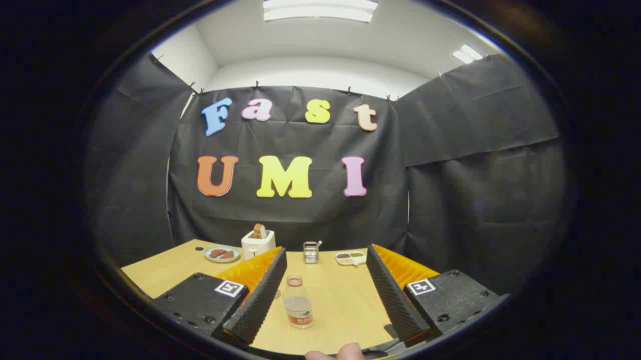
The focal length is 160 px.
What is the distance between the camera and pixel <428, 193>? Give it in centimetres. 92.3 centimeters
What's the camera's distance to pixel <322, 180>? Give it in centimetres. 103.6 centimeters
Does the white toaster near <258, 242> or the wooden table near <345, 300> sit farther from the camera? The white toaster
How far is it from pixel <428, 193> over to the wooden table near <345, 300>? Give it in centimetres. 88.2 centimeters
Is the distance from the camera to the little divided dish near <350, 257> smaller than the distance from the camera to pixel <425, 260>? Yes
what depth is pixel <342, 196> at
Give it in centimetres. 103.1 centimeters
